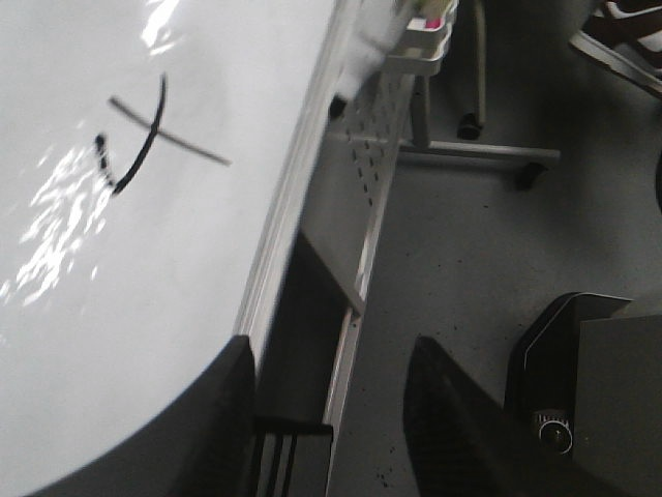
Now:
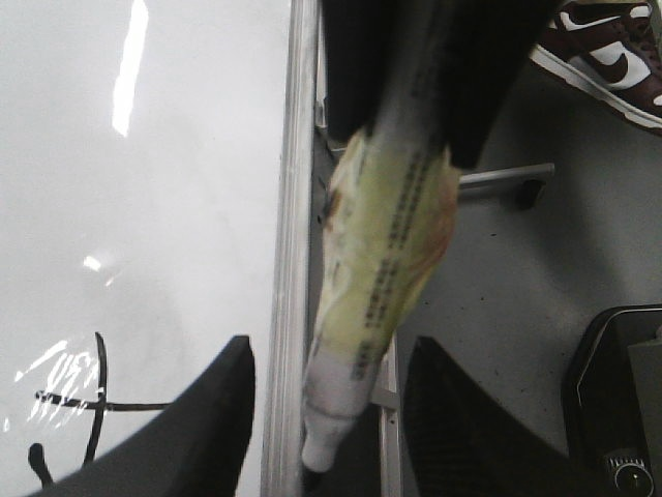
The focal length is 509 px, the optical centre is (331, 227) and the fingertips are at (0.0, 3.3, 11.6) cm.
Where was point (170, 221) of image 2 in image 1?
[236, 12]
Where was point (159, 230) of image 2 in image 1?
[227, 15]
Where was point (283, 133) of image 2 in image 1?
out of view
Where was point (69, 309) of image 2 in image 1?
[146, 43]
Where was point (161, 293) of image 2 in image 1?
[218, 66]
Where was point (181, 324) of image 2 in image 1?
[227, 96]
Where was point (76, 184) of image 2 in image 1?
out of view
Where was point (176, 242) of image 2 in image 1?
[238, 31]
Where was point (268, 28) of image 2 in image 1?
out of view
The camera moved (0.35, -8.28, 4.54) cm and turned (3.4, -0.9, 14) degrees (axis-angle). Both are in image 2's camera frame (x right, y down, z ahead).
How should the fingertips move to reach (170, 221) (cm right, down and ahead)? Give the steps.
Match in image 1: (236, 12)
Lens distortion: small
With the camera's turn undone = (236, 12) rotated by (-3.4, 0.9, -14) degrees = (202, 75)
Shift in y = 75 - 221 = -146 px
Pixels from centre = 75 - 227 = -152 px
Depth = (focal length · move down - pixels from centre · move ahead) / shift = (509 · (-8.28) - (-152) · 4.54) / (-146) = (-4214.52 - (-690.08)) / (-146) = -3524.44 / (-146) = 24.1 cm
Right of the camera = (x - centre x) · depth / focal length = (170 - 331) · 24.1 / 509 = -7.6 cm
Down from the camera = (y - centre y) · depth / focal length = (221 - 227) · 24.1 / 509 = -0.3 cm
Offset = (right, down, depth) - fingertips = (-7.6, -0.3, 24.1) - (0.0, 3.3, 11.6) = (-7.6, -3.6, 12.5) cm
Between the fingers? no
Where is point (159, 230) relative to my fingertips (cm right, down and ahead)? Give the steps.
Match in image 1: (227, 15)
Lens distortion: small
With the camera's turn undone = (227, 15) rotated by (-3.4, 0.9, -14) degrees = (194, 79)
Shift in y = 79 - 230 = -151 px
Pixels from centre = 79 - 227 = -148 px
Depth = (focal length · move down - pixels from centre · move ahead) / shift = (509 · (-8.28) - (-148) · 4.54) / (-151) = (-4214.52 - (-671.92)) / (-151) = -3542.6 / (-151) = 23.5 cm
Right of the camera = (x - centre x) · depth / focal length = (159 - 331) · 23.5 / 509 = -7.9 cm
Down from the camera = (y - centre y) · depth / focal length = (230 - 227) · 23.5 / 509 = 0.1 cm
Offset = (right, down, depth) - fingertips = (-7.9, 0.1, 23.5) - (0.0, 3.3, 11.6) = (-7.9, -3.2, 11.9) cm
Between the fingers? no
